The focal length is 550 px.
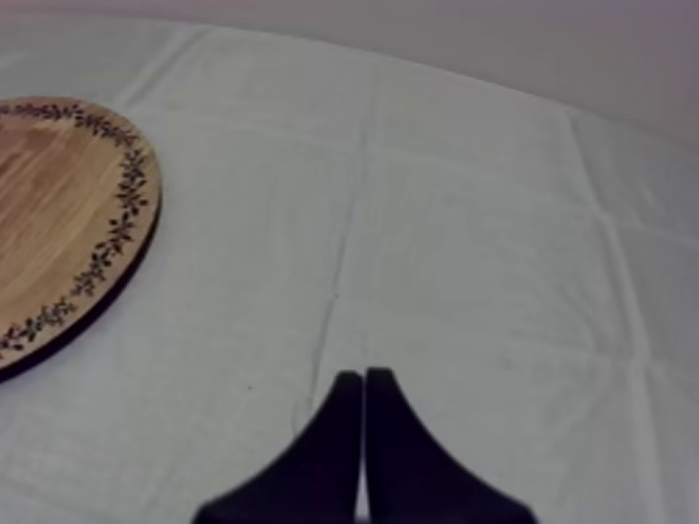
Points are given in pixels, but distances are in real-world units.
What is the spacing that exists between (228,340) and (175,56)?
36.4 centimetres

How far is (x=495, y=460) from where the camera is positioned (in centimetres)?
28.1

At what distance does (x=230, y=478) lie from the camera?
24.9 centimetres

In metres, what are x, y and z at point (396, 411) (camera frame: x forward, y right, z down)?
(0.091, 0.008, 0.026)

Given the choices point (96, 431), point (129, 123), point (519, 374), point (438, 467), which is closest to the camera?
point (438, 467)

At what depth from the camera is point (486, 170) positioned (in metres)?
0.475

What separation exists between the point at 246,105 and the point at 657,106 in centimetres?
49.3

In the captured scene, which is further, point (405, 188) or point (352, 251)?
point (405, 188)

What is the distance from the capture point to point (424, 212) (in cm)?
41.7

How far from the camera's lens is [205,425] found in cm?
26.6

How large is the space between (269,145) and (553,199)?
0.254m

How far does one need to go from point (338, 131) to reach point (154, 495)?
1.116 feet

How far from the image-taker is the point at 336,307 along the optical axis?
1.106 feet

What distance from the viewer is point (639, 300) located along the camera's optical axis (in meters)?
0.393

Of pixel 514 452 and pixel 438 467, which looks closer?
pixel 438 467

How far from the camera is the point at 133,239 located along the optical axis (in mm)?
334

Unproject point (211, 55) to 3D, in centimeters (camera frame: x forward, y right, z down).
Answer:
(53.9, -15.0, -22.1)

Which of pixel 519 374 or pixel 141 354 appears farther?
pixel 519 374

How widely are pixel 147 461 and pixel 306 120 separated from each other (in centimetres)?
33.1

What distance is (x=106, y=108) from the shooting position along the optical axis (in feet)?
1.461

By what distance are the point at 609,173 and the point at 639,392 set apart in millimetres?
274

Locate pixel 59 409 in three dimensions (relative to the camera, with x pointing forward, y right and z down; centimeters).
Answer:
(25.5, -15.7, 7.8)

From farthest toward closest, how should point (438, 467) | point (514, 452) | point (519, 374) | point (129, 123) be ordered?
point (129, 123)
point (519, 374)
point (514, 452)
point (438, 467)
